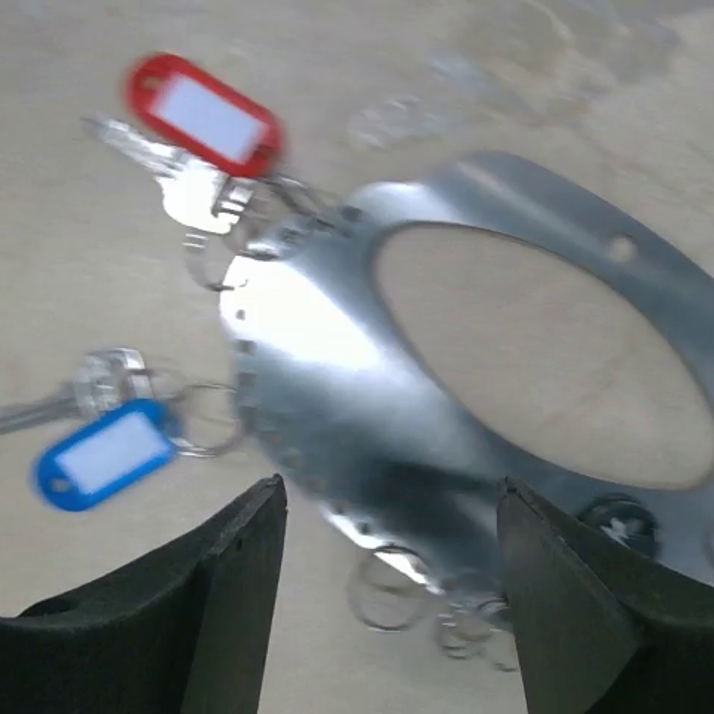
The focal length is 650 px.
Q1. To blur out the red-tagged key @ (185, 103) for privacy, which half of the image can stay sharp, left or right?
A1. right

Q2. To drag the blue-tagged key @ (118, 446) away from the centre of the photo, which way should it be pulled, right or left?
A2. left

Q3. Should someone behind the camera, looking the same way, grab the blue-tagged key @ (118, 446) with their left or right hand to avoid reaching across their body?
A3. left

